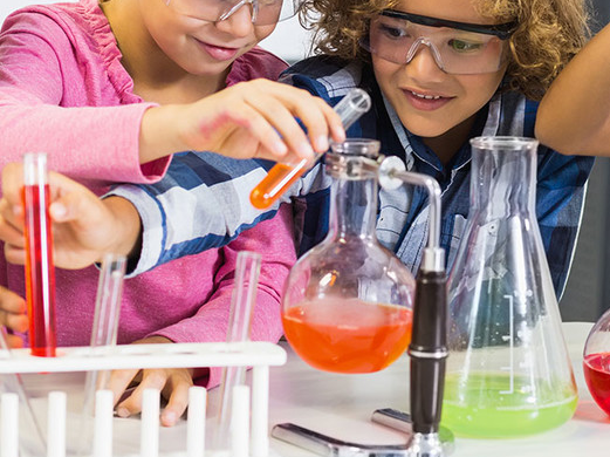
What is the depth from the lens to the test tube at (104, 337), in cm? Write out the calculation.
Edges: (111, 255), (91, 417)
Physical span parallel to the image plane ≈ 14.2 cm
Span in pixels = √((111 - 91)² + (417 - 255)²) = 163 px
Focal length ≈ 1250 px
Distance = focal length × physical span / span in pixels = 1250 × 14.2 / 163 = 108.9 cm
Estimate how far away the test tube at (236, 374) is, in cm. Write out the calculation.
Edges: (250, 251), (223, 448)
Physical span parallel to the image plane ≈ 17.6 cm
Span in pixels = √((250 - 223)² + (448 - 251)²) = 199 px
Distance = focal length × physical span / span in pixels = 1250 × 17.6 / 199 = 110.6 cm
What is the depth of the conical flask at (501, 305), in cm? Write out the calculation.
Edges: (510, 136), (508, 437)
Physical span parallel to the image plane ≈ 29.6 cm
Span in pixels = √((510 - 508)² + (437 - 136)²) = 301 px
Distance = focal length × physical span / span in pixels = 1250 × 29.6 / 301 = 122.9 cm
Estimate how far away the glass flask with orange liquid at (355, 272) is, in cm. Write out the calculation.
Edges: (358, 139), (342, 373)
Physical span parallel to the image plane ≈ 21.5 cm
Span in pixels = √((358 - 342)² + (373 - 139)²) = 235 px
Distance = focal length × physical span / span in pixels = 1250 × 21.5 / 235 = 114.4 cm
